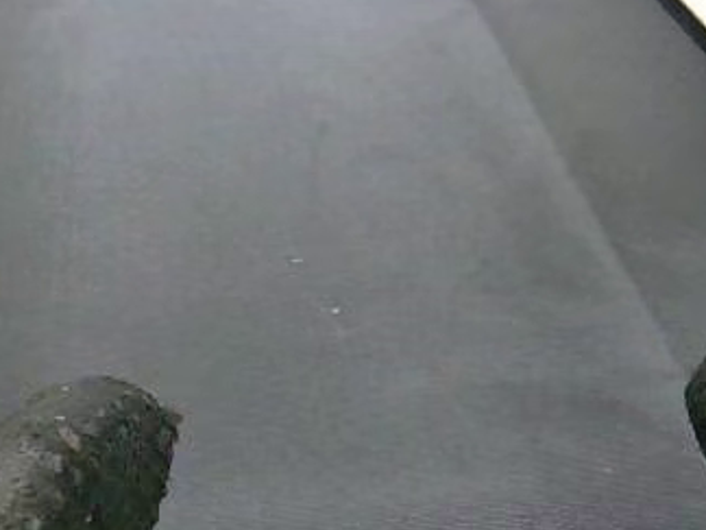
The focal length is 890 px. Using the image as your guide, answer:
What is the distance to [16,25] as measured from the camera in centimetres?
28.5

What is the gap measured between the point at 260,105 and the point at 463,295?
76 millimetres

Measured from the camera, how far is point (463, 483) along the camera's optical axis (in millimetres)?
155

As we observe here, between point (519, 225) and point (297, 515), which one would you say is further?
point (519, 225)

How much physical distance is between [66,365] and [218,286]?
35 millimetres

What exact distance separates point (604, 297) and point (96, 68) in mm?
156

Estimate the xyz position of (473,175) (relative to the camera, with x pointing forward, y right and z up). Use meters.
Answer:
(0.233, 0.032, 0.023)

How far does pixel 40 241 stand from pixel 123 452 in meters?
0.14

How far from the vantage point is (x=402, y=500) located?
0.15 m

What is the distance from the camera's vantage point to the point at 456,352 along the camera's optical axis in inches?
7.23

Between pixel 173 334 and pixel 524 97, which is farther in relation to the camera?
pixel 524 97

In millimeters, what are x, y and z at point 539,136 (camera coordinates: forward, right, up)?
(253, 53, 36)

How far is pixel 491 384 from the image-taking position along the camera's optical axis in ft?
0.58

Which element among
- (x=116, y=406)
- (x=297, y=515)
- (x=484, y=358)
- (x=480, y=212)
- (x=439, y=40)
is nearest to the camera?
(x=116, y=406)

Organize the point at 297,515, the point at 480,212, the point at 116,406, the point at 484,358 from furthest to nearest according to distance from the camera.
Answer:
the point at 480,212, the point at 484,358, the point at 297,515, the point at 116,406

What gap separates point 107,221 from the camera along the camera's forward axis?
204 millimetres

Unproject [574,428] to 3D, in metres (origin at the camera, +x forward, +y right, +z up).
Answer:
(0.167, 0.042, -0.031)

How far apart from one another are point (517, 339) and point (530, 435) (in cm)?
2.8

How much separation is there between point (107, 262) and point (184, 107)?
0.06 m

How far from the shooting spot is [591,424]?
0.548 ft

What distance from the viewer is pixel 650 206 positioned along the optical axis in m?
0.23

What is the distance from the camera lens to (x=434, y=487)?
6.08 inches
